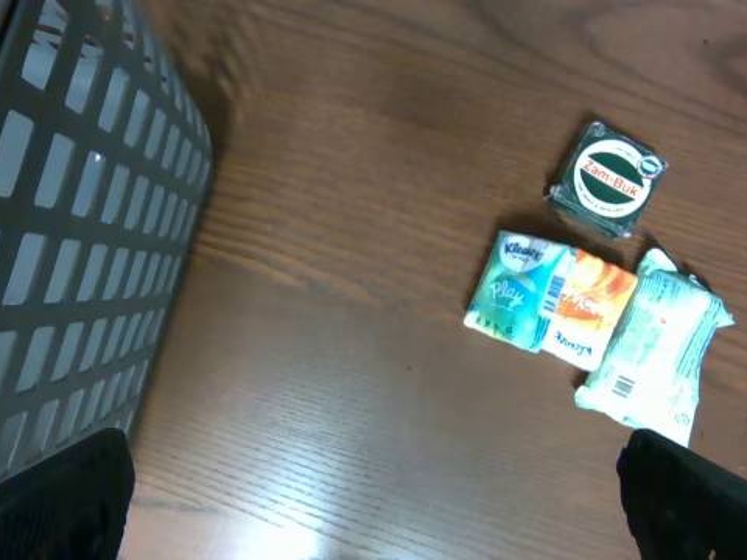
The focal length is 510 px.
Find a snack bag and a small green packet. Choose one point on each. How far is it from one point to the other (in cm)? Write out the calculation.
Snack bag: pixel (641, 388), depth ≈ 34.7 cm
Small green packet: pixel (613, 170), depth ≈ 35.8 cm
Gap across the image ≈ 15.3 cm
Depth gap = 35.8 − 34.7 = 1.1 cm
Total distance = √(gap across the image² + depth gap²) = √(15.3² + 1.1²) = 15.3 cm
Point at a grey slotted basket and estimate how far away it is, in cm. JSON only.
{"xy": [44, 273], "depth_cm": 19.5}
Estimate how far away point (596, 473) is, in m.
0.375
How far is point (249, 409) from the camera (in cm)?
38.1
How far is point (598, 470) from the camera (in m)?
0.375
